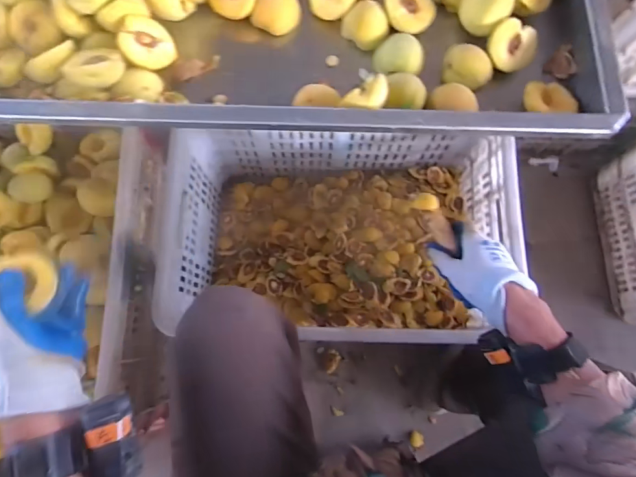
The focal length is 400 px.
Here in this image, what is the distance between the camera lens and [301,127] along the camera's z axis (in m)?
0.43

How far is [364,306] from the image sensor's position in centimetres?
70.3

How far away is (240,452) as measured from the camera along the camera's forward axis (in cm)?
38.6

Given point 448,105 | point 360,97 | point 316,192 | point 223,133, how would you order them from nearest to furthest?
point 360,97 < point 448,105 < point 223,133 < point 316,192

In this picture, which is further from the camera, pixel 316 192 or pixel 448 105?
pixel 316 192

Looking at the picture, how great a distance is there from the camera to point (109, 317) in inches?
20.77

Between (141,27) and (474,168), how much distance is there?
57.5 centimetres

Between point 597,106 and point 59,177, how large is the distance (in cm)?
74.4

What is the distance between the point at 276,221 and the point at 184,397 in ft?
1.55

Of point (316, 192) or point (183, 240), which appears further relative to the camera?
point (316, 192)

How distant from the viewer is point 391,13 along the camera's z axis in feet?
1.61

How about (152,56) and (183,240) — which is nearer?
(152,56)

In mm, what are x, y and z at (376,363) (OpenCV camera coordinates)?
(117, 248, 798)

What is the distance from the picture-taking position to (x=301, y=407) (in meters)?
0.47

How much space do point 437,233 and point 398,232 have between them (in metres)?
0.29

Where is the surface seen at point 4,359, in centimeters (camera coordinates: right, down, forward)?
(-25.0, 9.6, 32.0)

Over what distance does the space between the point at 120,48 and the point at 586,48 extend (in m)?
0.54

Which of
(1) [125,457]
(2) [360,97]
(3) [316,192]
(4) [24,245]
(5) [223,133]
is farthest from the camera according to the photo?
(3) [316,192]

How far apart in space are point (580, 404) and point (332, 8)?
0.50m

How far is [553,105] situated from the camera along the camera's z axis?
0.47 metres

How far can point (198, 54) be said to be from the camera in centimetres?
54.4

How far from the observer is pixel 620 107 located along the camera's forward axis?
0.43 m

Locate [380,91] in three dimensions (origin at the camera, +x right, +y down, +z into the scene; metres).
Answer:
(0.067, -0.159, 0.434)
